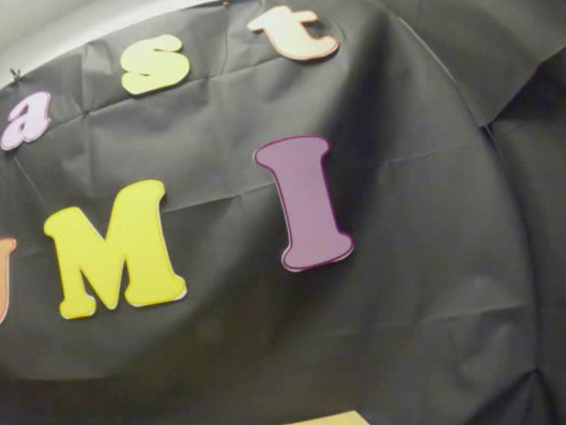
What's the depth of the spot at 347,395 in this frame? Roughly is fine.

65 cm

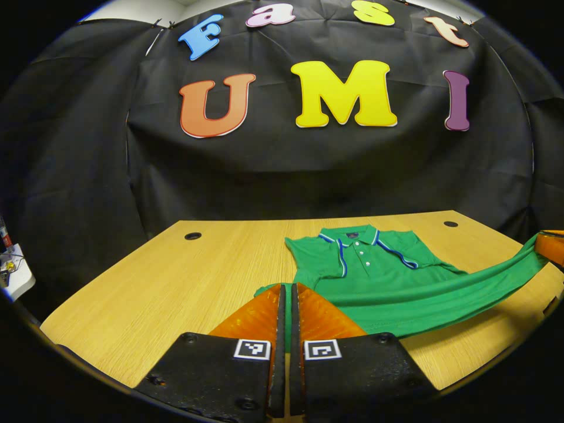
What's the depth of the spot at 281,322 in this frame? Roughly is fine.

8 cm

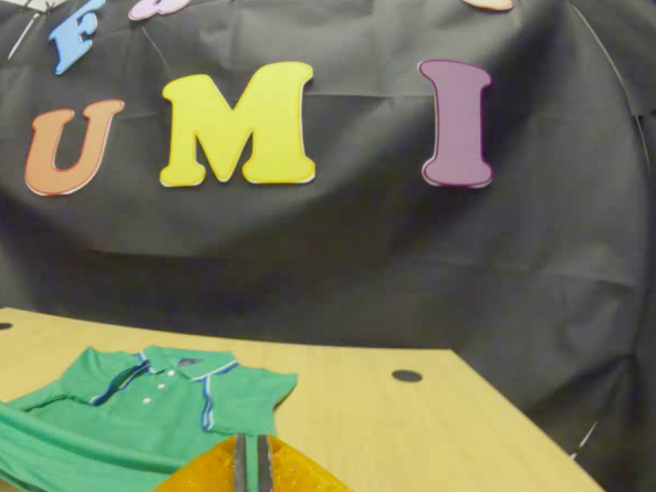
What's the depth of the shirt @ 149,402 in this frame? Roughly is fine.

38 cm

